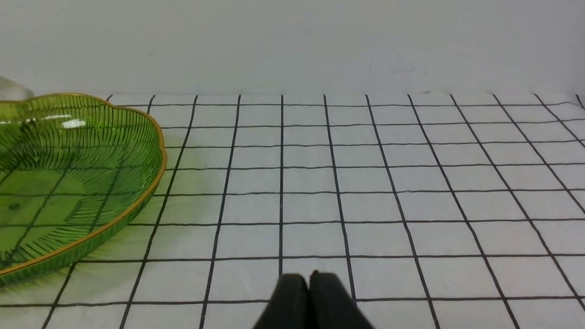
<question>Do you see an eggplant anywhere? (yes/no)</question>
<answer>No</answer>
